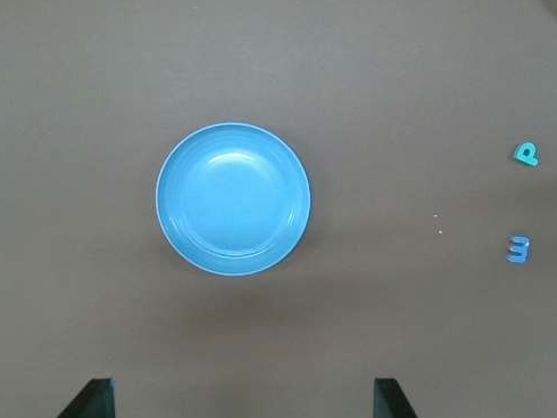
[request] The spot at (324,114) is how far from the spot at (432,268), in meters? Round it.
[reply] 0.26
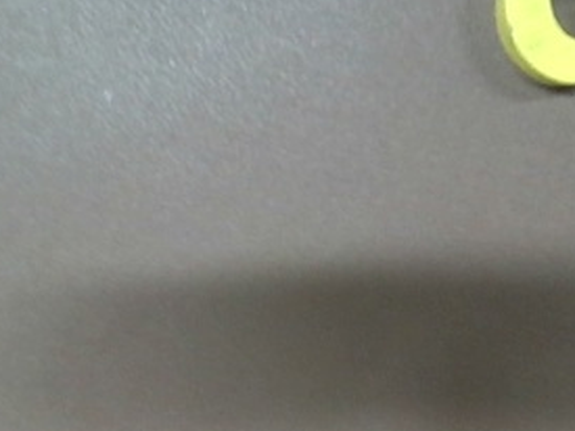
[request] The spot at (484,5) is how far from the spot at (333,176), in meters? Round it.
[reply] 0.04
